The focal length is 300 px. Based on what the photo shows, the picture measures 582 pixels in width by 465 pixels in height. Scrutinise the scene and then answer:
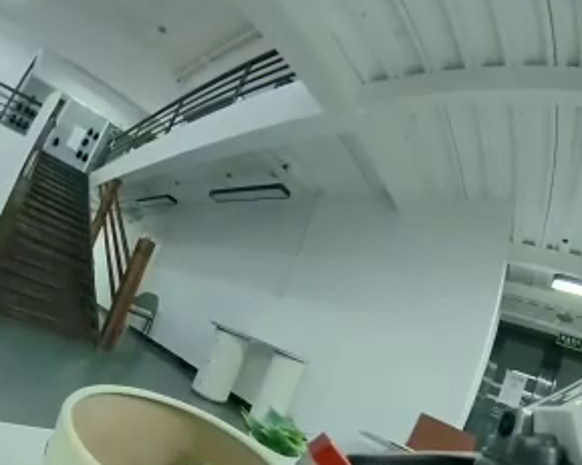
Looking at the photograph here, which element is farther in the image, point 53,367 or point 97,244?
point 97,244

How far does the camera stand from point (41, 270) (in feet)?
8.056

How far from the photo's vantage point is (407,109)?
1.978m

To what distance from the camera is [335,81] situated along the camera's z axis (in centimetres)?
191.7

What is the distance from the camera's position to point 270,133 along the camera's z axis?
8.351 feet

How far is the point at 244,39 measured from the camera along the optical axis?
14.695ft

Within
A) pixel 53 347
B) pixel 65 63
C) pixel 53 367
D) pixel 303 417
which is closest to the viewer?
pixel 53 367

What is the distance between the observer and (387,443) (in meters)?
1.781

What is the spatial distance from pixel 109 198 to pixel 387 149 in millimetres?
3561

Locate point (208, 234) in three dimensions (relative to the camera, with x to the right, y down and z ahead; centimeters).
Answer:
(-106.4, 0.3, 397.7)

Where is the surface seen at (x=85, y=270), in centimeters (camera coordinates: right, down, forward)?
(-240.8, 35.9, 306.1)

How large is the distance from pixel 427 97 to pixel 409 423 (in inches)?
85.23

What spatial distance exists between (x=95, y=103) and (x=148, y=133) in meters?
2.067

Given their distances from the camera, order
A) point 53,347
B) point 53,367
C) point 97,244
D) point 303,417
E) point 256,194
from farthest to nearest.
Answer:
point 97,244 → point 256,194 → point 303,417 → point 53,347 → point 53,367

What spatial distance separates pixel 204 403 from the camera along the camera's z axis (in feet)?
7.437

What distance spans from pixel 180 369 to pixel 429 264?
2.758 m

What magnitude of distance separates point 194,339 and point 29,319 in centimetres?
188.5

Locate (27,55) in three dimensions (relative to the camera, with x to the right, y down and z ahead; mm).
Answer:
(-4258, -3620, 4034)

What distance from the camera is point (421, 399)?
7.082 feet

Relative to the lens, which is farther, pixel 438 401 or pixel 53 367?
pixel 438 401

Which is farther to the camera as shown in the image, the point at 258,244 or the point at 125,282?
the point at 258,244

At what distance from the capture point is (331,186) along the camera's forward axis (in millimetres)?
3409

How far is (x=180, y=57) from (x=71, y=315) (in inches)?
185.40
